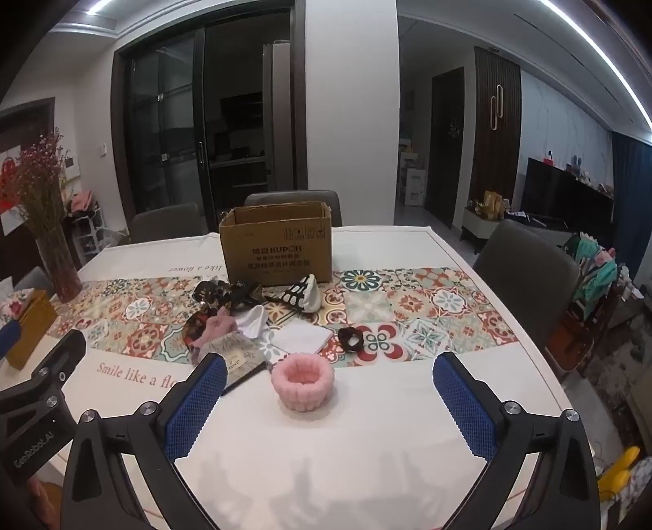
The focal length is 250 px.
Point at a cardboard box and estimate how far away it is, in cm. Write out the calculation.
Position in the image: (270, 244)
Endpoints: (222, 248), (331, 240)
Apparent size = √((331 − 222)² + (248 − 240)²) = 109 px
Physical size ≈ 22.7 cm
Depth = focal length × physical size / apparent size = 250 × 22.7 / 109 = 52.1 cm
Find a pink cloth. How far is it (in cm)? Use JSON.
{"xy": [304, 378], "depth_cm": 32.3}
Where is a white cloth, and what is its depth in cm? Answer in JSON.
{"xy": [300, 337], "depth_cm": 41.2}
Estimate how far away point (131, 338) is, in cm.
39.5
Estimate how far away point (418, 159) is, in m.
3.450
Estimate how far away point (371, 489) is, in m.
0.211
